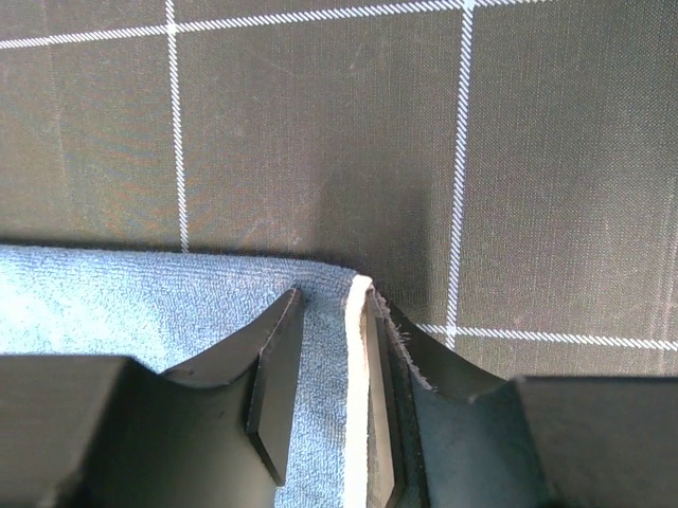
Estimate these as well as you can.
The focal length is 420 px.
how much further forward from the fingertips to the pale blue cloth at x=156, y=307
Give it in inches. 0.3 in
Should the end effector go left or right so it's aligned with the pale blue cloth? Left
